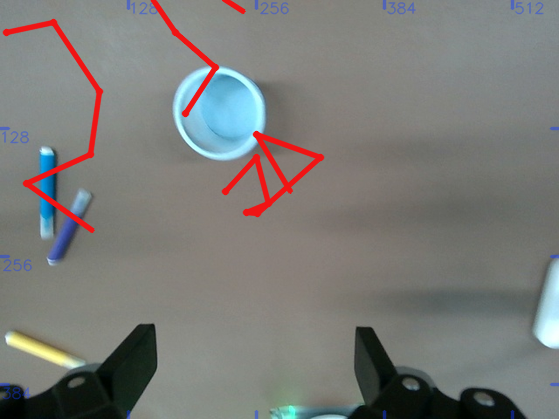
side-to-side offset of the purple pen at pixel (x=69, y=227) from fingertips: Left: 0.294 m.
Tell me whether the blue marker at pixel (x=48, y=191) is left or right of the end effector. Left.
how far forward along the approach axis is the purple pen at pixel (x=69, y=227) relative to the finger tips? 0.327 m.
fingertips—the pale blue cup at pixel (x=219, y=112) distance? 0.330 m.
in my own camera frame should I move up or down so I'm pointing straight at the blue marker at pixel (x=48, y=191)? Up.
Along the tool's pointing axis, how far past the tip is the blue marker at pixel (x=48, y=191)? 0.313 m.
